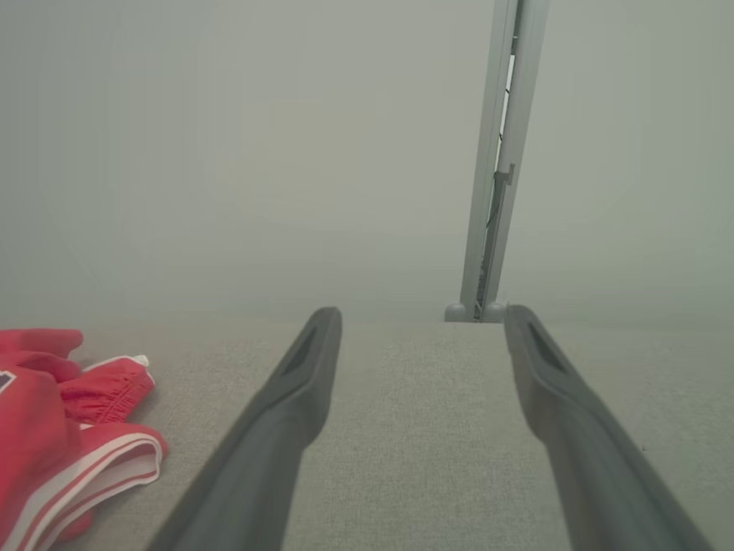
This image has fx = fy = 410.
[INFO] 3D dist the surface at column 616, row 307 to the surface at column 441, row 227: 0.37 m
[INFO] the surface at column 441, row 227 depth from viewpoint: 0.67 m
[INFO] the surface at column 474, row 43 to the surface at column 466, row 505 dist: 0.55 m
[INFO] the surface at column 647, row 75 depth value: 0.53 m
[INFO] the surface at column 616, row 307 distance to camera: 0.70 m
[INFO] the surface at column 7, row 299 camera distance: 0.84 m
